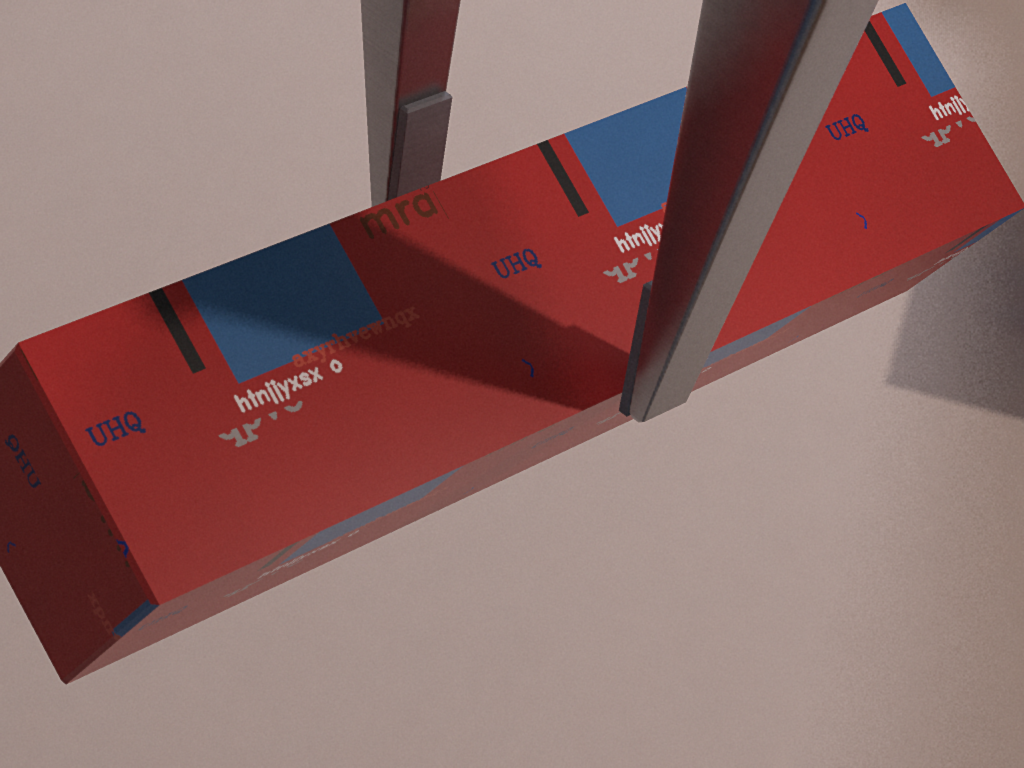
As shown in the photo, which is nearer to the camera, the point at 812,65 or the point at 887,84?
the point at 812,65

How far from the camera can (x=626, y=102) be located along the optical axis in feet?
2.700

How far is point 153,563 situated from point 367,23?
11.5 cm

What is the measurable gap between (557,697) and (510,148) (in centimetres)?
15.6

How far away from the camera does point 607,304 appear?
0.506 m

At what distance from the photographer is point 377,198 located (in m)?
0.533

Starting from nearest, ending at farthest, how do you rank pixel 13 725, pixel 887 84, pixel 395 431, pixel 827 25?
1. pixel 827 25
2. pixel 395 431
3. pixel 887 84
4. pixel 13 725

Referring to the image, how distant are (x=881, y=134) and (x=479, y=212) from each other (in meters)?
0.090

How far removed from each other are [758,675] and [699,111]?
31.3 centimetres

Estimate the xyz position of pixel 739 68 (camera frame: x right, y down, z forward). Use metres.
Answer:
(0.034, -0.046, 0.451)

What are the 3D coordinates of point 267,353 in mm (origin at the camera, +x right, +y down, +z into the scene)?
(-38, -5, 470)

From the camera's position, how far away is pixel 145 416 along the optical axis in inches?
17.93

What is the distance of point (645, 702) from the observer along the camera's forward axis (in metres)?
0.749

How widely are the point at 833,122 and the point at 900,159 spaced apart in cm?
1.5

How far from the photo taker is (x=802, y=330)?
1.833 ft

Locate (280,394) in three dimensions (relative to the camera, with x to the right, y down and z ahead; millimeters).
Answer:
(-35, 2, 468)

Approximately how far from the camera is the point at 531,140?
0.818 metres

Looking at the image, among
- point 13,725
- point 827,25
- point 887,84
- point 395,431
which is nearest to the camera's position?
point 827,25

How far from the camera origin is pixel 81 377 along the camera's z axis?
453 millimetres

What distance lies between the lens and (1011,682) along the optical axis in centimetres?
74.9

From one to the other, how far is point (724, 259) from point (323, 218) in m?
0.346
